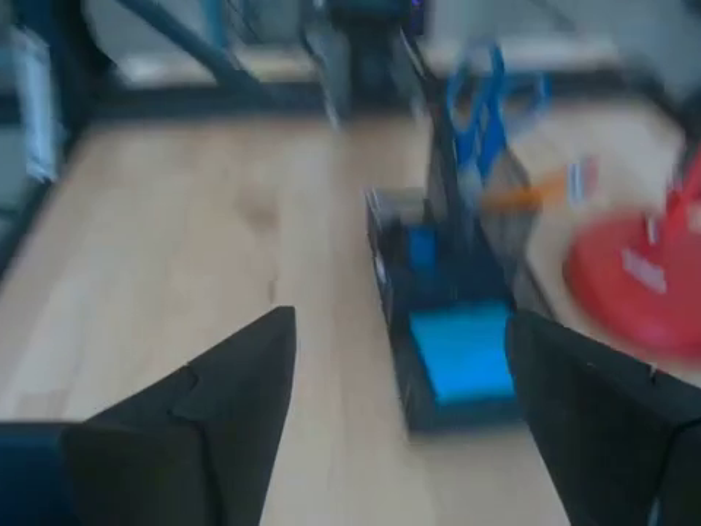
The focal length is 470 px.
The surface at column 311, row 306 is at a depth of 15.0 in.
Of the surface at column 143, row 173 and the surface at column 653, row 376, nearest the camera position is the surface at column 653, row 376.
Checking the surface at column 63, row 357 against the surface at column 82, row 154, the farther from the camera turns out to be the surface at column 82, row 154.
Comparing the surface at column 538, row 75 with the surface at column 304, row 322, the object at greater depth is the surface at column 538, row 75.
